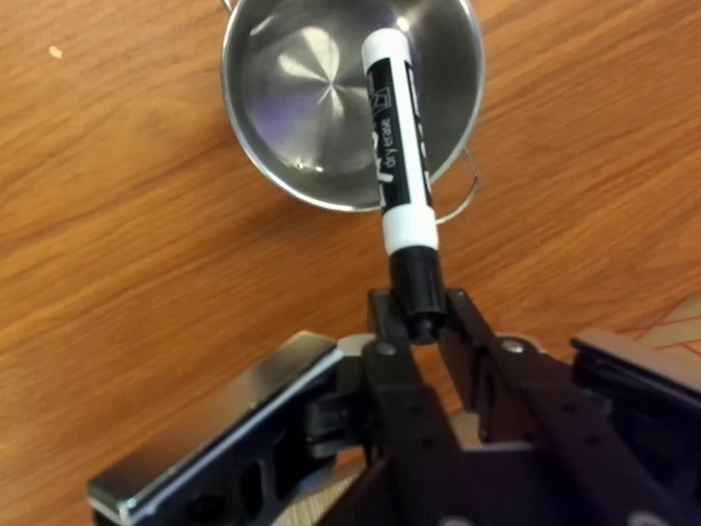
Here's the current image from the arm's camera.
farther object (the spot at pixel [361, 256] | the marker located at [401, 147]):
The spot at pixel [361, 256].
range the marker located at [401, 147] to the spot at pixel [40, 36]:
0.170 meters.
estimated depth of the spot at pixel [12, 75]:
0.227 meters.
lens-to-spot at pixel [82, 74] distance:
0.232 meters.
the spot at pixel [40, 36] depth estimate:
0.225 meters.
